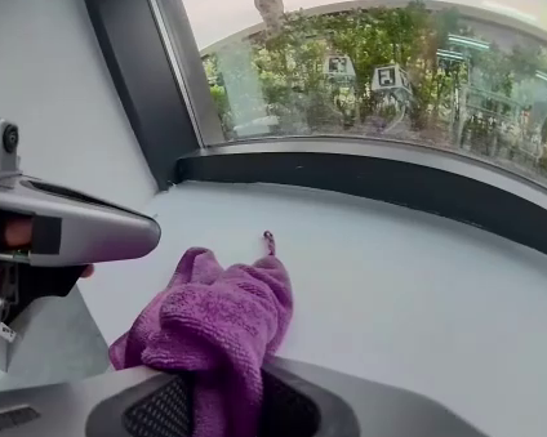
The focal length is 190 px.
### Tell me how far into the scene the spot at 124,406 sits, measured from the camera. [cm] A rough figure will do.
3 cm

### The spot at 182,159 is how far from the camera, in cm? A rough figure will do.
38 cm

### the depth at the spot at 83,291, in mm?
158 mm

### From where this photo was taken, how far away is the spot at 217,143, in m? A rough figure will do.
0.43 m

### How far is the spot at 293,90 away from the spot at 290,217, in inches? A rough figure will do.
9 in

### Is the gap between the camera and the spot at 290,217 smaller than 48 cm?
yes

